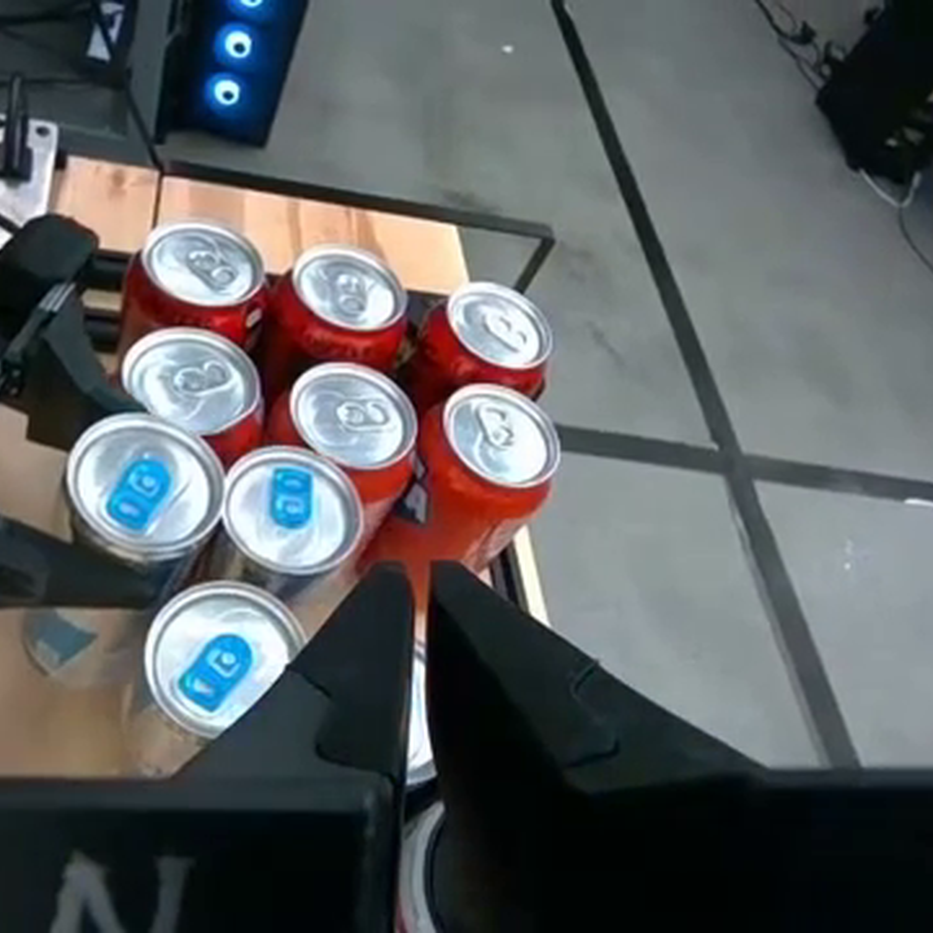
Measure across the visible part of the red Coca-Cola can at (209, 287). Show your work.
Actual span ≈ 6.1 cm
Edge pixels: (125, 287), (263, 287)
Span in pixels = 263 − 125 = 138 px
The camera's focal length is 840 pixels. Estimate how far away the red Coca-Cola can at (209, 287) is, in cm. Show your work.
Depth = focal length × actual span / span in pixels = 840 × 6.1 / 138 = 37.1 cm
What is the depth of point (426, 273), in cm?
66.0
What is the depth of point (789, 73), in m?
3.311
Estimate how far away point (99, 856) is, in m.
0.036
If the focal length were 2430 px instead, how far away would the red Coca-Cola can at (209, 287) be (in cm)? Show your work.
Depth = focal length × actual span / span in pixels = 2430 × 6.1 / 138 = 107.4 cm
